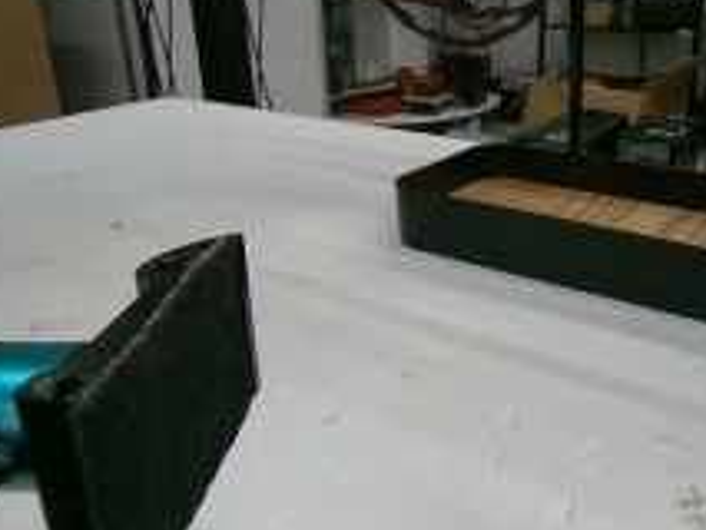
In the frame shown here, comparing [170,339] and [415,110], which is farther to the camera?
[415,110]

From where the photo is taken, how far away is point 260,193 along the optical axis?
1.454 ft

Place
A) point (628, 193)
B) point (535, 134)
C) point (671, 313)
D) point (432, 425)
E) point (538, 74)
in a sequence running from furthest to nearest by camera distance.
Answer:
point (538, 74) → point (535, 134) → point (628, 193) → point (671, 313) → point (432, 425)

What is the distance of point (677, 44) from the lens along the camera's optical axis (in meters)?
2.760

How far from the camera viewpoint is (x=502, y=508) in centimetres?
18.5

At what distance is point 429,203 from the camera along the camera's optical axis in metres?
0.329

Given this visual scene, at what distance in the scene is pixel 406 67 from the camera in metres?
3.095

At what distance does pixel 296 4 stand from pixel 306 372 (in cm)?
248.9

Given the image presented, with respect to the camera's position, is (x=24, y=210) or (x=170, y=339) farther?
(x=24, y=210)

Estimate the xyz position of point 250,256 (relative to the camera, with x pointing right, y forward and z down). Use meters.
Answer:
(-0.047, 0.353, -0.004)

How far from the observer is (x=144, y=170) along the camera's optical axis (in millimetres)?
511

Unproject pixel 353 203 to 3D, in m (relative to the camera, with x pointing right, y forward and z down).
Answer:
(0.002, 0.414, -0.035)

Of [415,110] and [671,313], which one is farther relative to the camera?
[415,110]

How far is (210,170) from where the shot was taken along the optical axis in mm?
502

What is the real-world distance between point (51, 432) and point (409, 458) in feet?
0.498

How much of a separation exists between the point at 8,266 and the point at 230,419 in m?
0.302

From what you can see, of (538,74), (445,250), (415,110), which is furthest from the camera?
(538,74)

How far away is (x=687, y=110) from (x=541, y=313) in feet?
8.903

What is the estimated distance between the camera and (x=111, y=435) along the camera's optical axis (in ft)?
0.233

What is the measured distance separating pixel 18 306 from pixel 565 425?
230 mm

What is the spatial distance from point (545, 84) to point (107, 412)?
2909 mm

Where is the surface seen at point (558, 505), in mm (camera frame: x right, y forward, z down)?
(54, 183, 63)

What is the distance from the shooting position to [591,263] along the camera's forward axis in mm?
283
